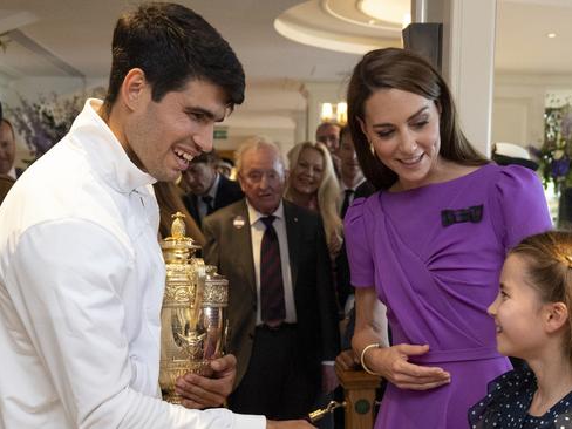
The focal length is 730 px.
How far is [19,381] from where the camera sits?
1.21m

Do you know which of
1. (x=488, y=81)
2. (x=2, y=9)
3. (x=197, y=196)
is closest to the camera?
(x=488, y=81)

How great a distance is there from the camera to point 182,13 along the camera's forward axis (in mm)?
1268

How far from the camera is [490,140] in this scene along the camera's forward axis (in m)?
2.20

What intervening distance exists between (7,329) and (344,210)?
2.90m

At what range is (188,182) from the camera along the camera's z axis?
438cm

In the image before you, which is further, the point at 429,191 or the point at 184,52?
the point at 429,191

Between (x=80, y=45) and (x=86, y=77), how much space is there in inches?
7.0

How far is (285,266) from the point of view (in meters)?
3.34

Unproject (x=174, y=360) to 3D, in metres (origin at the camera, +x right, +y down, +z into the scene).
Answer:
(-0.25, 0.32, 1.61)

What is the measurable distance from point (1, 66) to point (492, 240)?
294cm

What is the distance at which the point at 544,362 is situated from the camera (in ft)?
4.81

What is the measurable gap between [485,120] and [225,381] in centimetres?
110

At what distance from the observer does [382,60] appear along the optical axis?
1649mm

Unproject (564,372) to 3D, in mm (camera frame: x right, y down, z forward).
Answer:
(556, 315, 1448)

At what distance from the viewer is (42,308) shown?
111 centimetres

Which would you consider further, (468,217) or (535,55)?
(535,55)

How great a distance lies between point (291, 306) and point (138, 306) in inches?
82.0

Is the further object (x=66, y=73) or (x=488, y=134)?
(x=66, y=73)

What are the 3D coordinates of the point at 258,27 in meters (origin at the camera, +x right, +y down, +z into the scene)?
(-0.19, -1.30, 5.11)

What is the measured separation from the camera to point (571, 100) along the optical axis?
2.52 metres

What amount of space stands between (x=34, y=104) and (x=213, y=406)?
2.68 meters

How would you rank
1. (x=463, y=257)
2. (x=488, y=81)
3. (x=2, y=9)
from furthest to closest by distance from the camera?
(x=2, y=9) → (x=488, y=81) → (x=463, y=257)
